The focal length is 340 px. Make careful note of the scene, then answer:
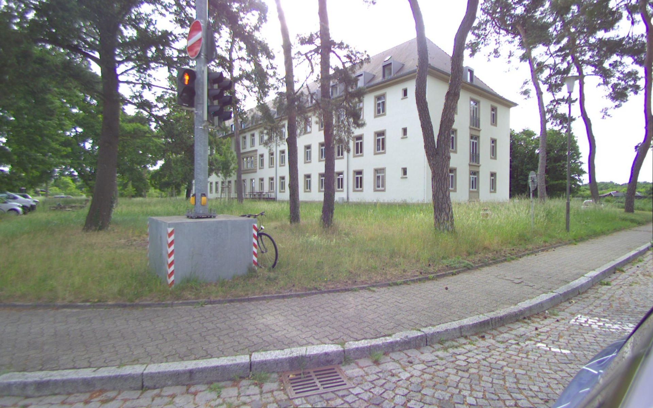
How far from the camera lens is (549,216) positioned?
1380 cm

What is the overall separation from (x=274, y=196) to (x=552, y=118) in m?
35.1

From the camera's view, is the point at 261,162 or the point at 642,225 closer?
the point at 642,225

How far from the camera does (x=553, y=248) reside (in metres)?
9.39

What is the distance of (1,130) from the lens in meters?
17.9

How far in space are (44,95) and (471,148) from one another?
1312 inches

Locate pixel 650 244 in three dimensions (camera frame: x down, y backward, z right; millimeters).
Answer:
(1322, -10494, 10204)

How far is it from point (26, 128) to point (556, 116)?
30.4 metres

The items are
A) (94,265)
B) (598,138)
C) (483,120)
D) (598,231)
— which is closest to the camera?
(94,265)

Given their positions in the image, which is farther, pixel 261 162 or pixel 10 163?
pixel 261 162

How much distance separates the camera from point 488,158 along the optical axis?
116 ft

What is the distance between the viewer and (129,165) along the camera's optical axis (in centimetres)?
4118

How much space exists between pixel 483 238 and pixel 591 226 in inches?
299

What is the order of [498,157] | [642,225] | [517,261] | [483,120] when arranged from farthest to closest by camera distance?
1. [498,157]
2. [483,120]
3. [642,225]
4. [517,261]

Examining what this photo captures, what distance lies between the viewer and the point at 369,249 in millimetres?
7881

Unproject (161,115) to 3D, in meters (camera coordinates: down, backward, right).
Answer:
(-2.65, -11.03, -5.26)

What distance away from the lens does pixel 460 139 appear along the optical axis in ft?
104

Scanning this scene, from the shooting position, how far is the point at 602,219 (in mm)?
15576

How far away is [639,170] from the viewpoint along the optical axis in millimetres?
23218

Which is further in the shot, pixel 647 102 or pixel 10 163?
pixel 647 102

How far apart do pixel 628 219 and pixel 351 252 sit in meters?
18.3

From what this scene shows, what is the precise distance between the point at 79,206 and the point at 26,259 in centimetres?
971

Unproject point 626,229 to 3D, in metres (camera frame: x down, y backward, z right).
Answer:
(1.27, -15.00, 13.54)
